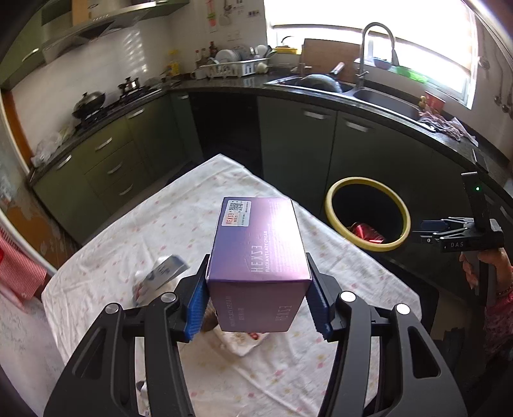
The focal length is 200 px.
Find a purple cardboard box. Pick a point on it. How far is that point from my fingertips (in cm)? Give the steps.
Where the fingertips would meet: pixel (254, 263), depth ≈ 13.1 cm
Purple cardboard box: pixel (260, 244), depth ≈ 10.5 cm
Ahead = object depth - fingertip depth = 10.5 - 13.1 = -2.6 cm
Right of the fingertips ≈ 0.3 cm
Down from the fingertips ≈ -1.7 cm
Straight-line distance = sqrt(ahead^2 + right^2 + down^2) = sqrt((-2.6)^2 + 0.3^2 + (-1.7)^2) = 3.1 cm
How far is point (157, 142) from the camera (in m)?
1.37
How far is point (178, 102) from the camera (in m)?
1.24
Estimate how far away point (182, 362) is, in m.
0.20
